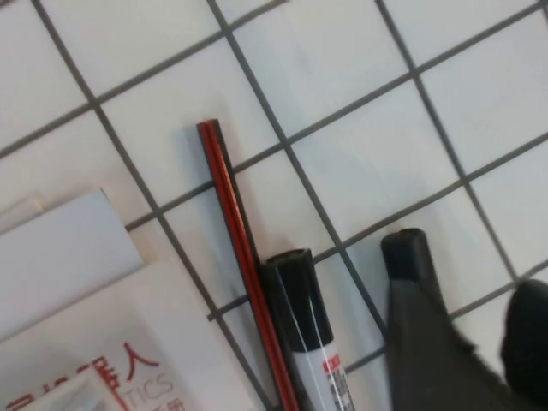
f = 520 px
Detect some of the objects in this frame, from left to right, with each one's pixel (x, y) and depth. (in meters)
white booklet: [26, 209]; 0.170 m
white booklet: [49, 262]; 0.168 m
white booklet: [149, 334]; 0.168 m
black marker: [293, 289]; 0.162 m

